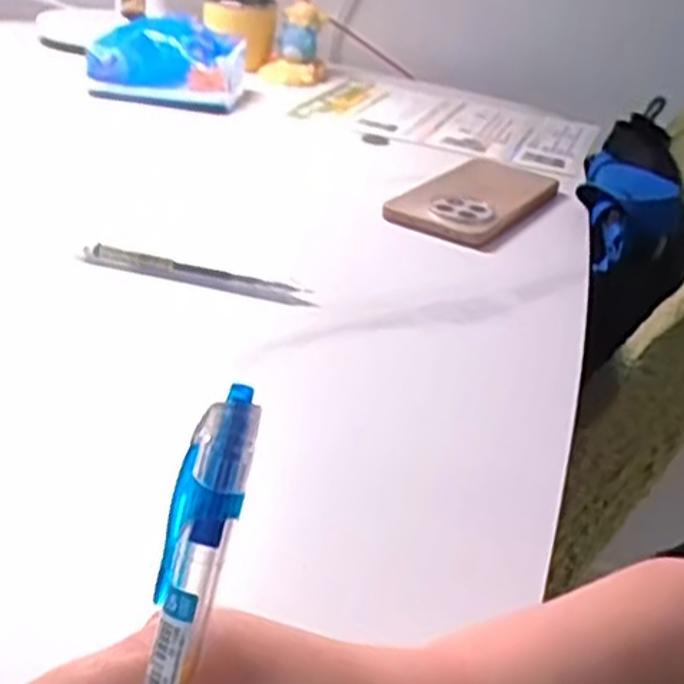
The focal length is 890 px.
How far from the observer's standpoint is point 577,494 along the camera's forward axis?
61.0cm

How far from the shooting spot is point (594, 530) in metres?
0.651

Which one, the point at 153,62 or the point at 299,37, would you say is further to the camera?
the point at 299,37

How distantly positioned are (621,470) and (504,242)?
17.5 cm

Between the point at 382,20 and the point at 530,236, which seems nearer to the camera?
the point at 530,236

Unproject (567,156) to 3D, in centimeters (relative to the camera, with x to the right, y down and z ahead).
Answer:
(19.1, -15.7, 76.0)

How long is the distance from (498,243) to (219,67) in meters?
0.306

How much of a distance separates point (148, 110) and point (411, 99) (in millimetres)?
265

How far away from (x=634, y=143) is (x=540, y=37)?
12.6 centimetres

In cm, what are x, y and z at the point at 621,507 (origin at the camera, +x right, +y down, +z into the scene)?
(20.6, 12.2, 65.3)

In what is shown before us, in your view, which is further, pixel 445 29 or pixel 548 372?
pixel 445 29

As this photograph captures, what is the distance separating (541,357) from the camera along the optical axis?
1.706ft

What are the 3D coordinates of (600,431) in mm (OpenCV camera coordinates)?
(165, 57, 568)

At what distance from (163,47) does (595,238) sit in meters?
0.408

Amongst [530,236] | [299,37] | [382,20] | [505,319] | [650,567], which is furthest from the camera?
[382,20]

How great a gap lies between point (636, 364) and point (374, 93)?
451mm

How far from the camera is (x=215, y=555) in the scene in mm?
177

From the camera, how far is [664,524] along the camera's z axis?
1.109 metres

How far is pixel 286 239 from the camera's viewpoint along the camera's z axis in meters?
0.832

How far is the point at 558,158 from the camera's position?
0.767m

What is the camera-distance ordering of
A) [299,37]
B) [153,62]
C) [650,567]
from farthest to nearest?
1. [299,37]
2. [153,62]
3. [650,567]

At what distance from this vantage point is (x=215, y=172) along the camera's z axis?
0.824 metres

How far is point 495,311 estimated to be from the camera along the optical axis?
512 millimetres
